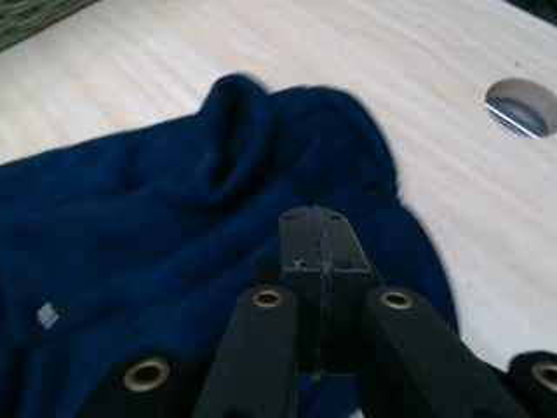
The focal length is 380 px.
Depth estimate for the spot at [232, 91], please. 238 mm
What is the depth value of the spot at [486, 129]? 238 mm
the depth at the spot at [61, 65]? 264 mm
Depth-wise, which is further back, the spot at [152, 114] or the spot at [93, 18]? the spot at [93, 18]
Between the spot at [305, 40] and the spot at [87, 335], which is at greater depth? the spot at [305, 40]
